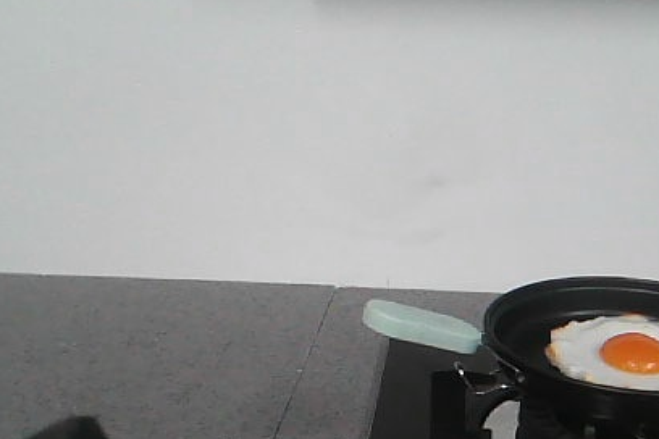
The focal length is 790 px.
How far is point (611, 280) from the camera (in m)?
0.54
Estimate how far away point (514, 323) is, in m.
0.50
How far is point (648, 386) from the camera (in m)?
0.43
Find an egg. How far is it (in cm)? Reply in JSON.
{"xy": [630, 351], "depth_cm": 45.9}
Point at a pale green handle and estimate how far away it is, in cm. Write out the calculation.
Location: (409, 323)
Edges: (364, 313), (481, 340)
Apparent size = √((481 - 364)² + (340 - 313)²) = 120 px
True size ≈ 6.2 cm
Distance from the camera = focal length · true size / apparent size = 790 · 6.2 / 120 = 40.8 cm
